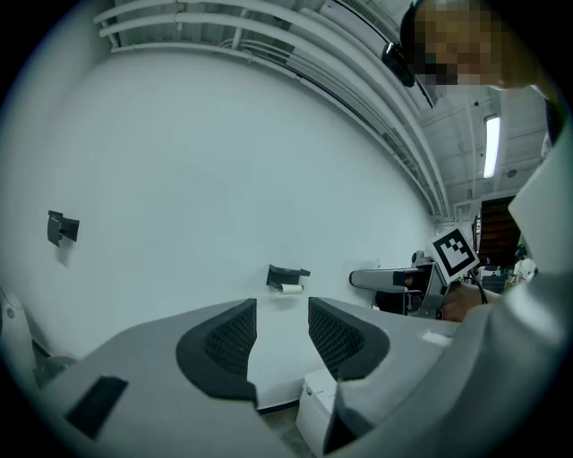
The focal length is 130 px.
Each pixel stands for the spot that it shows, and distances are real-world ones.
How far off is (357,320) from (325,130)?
1.253m

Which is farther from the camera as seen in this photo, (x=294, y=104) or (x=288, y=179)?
(x=294, y=104)

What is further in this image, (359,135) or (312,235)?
(359,135)

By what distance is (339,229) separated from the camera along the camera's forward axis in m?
0.871

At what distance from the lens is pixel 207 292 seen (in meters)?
0.504

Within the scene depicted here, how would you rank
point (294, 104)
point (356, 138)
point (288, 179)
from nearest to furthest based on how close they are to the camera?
1. point (288, 179)
2. point (294, 104)
3. point (356, 138)

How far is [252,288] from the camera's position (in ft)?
1.949

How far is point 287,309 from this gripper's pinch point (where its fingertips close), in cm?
66.9

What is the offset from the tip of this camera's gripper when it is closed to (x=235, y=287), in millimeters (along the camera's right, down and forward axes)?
(-237, 215, 451)

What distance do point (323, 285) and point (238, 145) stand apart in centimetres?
93.4

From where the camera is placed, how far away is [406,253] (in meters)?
1.442

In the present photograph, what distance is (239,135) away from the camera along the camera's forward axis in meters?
0.629

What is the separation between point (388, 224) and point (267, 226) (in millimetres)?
1278

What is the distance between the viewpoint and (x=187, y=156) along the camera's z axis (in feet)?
1.674

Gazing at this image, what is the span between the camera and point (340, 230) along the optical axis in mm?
873

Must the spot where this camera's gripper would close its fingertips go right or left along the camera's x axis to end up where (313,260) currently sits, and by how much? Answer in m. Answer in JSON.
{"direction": "right", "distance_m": 0.148}

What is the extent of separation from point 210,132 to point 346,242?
1054 mm

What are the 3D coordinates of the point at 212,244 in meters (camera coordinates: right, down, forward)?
(-0.318, 0.071, 0.538)

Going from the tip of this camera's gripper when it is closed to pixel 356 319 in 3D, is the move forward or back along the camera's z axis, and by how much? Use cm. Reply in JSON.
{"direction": "back", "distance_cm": 4.5}

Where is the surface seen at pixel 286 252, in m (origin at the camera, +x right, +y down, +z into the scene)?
(0.002, 0.126, 0.687)

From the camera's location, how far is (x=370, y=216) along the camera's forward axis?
41.69 inches

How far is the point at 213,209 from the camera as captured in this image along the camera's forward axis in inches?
21.73

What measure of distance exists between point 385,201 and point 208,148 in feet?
5.219

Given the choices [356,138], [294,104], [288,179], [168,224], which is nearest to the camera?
[168,224]

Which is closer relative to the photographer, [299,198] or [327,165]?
[299,198]

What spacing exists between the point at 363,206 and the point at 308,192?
57.0 centimetres

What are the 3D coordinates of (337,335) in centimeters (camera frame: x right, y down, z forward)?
(3.2, 6.7, 6.9)
